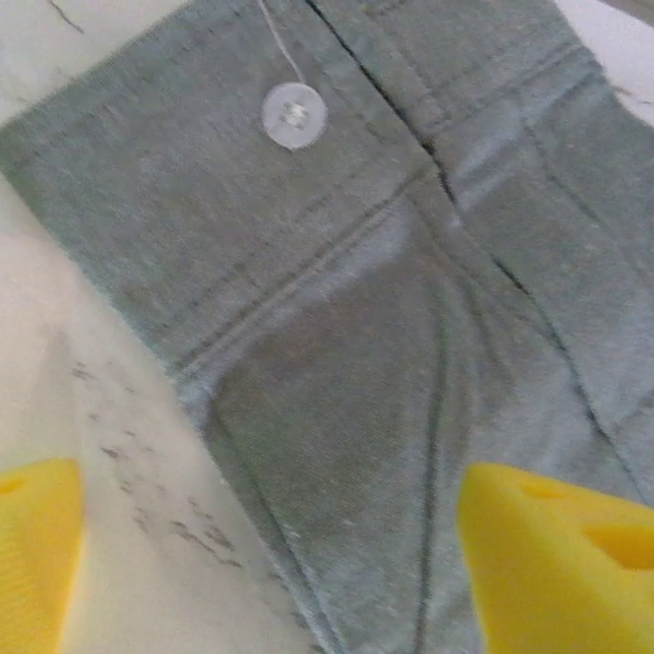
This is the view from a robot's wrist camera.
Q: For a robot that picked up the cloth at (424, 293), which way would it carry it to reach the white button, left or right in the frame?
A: Left.
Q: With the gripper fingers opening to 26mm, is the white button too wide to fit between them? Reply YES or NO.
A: NO.
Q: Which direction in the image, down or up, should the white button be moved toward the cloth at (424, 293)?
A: Down.
